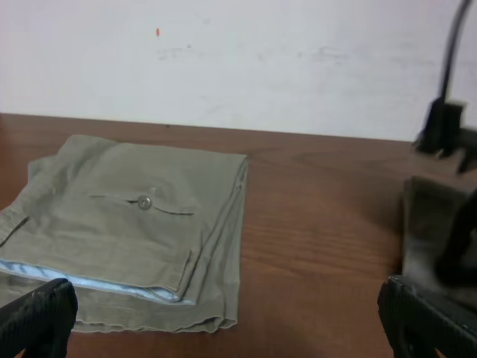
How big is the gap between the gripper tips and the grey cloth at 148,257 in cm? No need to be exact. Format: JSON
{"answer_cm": 22}

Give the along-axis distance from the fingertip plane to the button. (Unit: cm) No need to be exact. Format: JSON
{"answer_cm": 25}

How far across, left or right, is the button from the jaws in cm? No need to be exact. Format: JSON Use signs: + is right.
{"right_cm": -10}

